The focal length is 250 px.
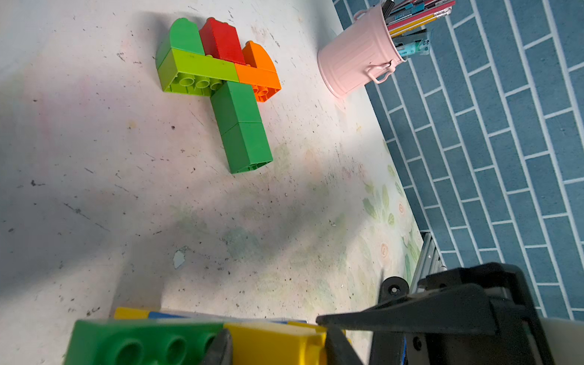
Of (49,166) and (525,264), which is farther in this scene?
(525,264)

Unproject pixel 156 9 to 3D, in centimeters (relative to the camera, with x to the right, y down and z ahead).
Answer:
(-12.9, -15.3, 23.4)

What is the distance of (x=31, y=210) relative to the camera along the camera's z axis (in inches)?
5.48

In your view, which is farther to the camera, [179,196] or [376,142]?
[376,142]

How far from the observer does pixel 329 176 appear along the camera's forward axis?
0.389 m

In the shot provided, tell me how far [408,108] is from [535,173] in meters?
0.279

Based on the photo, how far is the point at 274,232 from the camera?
27.6 centimetres

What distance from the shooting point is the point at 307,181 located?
34.4 cm

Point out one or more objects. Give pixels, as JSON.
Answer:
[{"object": "green brick", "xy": [131, 359]}]

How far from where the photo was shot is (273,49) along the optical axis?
1.170 ft

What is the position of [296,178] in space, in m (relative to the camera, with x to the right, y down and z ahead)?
(0.004, -0.003, 0.327)

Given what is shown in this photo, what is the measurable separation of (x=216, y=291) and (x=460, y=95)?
0.616 m

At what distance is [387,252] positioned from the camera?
1.565ft

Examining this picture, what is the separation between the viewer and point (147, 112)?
0.668 ft

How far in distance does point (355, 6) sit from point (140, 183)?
644mm

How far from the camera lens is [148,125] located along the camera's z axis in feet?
0.665

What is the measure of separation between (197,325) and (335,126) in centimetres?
39.8

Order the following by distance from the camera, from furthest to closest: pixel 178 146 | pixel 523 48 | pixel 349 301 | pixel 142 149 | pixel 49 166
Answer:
pixel 523 48, pixel 349 301, pixel 178 146, pixel 142 149, pixel 49 166
